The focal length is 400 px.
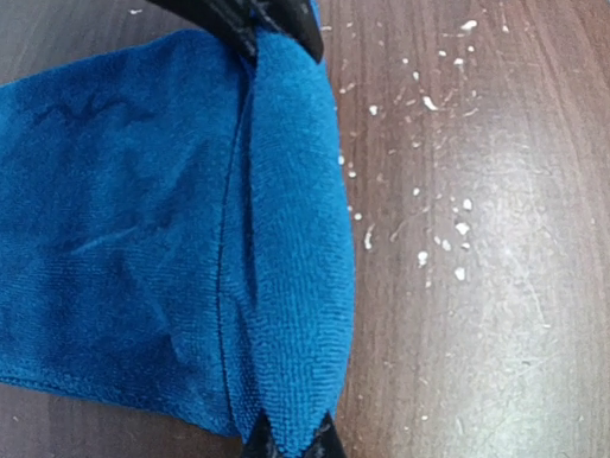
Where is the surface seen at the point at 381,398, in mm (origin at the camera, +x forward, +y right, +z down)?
(115, 24, 52)

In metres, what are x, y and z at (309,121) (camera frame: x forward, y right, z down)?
(0.101, 0.001, -0.028)

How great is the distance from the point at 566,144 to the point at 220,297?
0.442ft

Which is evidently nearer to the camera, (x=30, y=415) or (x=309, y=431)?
(x=309, y=431)

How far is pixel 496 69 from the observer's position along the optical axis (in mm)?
138

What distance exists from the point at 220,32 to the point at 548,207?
0.122 m

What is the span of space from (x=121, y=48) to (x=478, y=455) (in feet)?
0.723

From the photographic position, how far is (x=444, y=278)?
4.79 inches

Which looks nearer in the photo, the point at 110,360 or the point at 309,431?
the point at 309,431

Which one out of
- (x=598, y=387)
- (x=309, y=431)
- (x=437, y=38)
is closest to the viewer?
(x=309, y=431)

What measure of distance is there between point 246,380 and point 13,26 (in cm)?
25.4

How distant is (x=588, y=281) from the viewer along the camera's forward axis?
0.115 m

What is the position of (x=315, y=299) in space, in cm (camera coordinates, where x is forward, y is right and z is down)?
(8.6, 0.2, 1.5)

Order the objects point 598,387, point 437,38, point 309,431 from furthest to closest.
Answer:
point 437,38, point 598,387, point 309,431

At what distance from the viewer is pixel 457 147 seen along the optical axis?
0.132 meters

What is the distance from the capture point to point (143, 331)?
0.386 ft

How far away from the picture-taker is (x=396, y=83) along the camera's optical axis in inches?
5.54

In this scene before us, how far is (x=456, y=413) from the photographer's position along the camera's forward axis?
111 mm

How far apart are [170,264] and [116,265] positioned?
2.2 centimetres

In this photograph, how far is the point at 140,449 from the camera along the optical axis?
11.7 cm

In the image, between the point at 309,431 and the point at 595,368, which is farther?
the point at 595,368

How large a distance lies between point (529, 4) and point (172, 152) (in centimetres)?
17.0

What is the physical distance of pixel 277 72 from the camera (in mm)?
104
